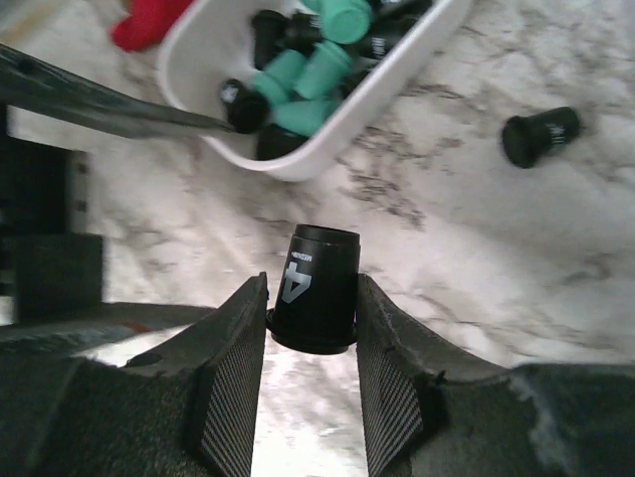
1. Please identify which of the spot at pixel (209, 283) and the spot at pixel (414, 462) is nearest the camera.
the spot at pixel (414, 462)
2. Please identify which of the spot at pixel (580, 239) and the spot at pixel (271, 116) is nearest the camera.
the spot at pixel (580, 239)
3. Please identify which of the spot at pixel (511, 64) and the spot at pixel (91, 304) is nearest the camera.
the spot at pixel (91, 304)
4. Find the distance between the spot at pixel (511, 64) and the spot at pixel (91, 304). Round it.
approximately 32 centimeters
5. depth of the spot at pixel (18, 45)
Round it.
approximately 46 centimeters
